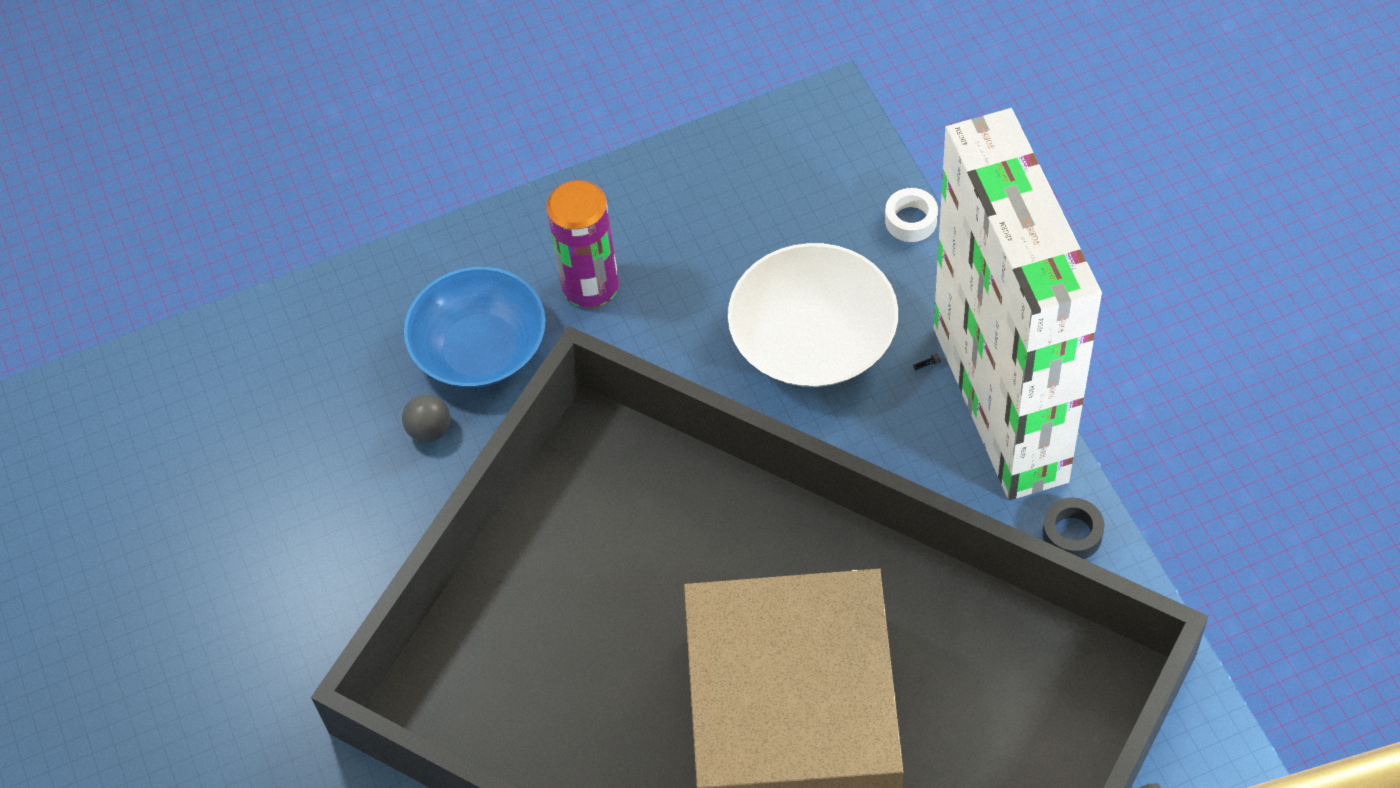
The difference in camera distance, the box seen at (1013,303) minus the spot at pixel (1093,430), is -1.2m.
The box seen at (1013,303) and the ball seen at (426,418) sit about 0.5m from each other.
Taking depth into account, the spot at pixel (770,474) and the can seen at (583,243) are 0.3m apart.
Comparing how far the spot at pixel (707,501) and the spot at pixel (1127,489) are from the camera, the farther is the spot at pixel (1127,489).
